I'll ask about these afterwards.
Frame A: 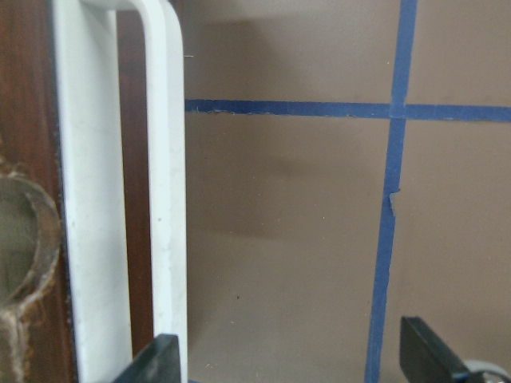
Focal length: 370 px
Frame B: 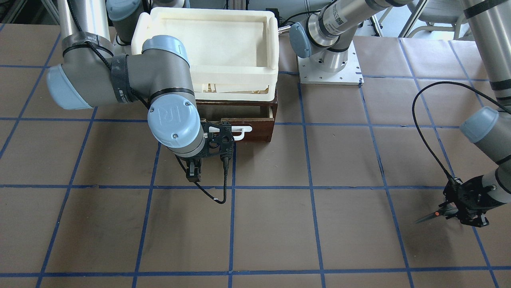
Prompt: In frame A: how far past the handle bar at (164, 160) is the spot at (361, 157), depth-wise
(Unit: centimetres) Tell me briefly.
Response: Roughly 11.1 cm farther from the camera.

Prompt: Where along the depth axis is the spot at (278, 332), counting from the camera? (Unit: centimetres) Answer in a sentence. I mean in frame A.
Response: It's 29.3 cm away.

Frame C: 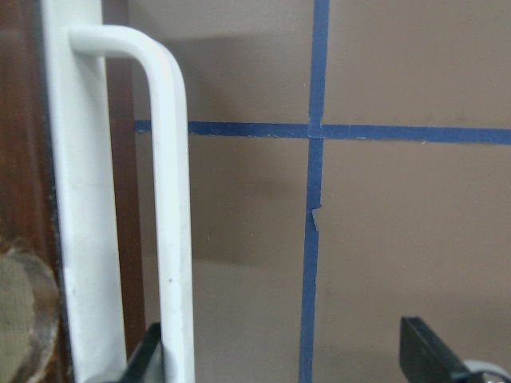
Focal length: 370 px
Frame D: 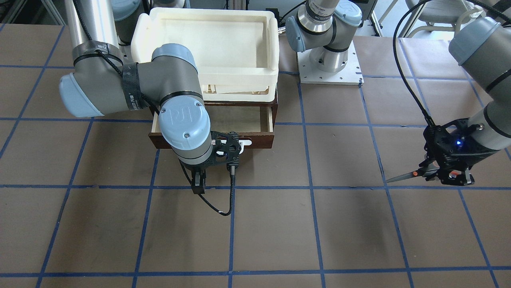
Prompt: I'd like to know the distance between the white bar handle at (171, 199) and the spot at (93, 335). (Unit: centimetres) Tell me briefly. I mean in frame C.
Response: Close to 6.6 cm.

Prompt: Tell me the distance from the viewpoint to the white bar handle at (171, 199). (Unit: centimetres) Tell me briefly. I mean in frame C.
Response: Depth: 13.1 cm.

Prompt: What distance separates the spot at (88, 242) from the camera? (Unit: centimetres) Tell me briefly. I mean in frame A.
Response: Roughly 13.5 cm.

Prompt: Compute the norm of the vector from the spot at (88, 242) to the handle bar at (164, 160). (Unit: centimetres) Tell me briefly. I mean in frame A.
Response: Around 4.1 cm.

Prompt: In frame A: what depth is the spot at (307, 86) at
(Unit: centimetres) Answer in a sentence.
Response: It's 26.0 cm away.

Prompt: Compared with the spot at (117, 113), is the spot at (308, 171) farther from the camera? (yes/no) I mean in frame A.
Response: Yes.

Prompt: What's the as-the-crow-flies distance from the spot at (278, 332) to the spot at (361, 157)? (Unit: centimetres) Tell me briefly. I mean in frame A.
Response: Approximately 15.2 cm.

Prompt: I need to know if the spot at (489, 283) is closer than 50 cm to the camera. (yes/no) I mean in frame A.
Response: Yes.

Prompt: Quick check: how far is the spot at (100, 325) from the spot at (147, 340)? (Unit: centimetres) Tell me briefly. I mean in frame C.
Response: 3.3 cm or so.

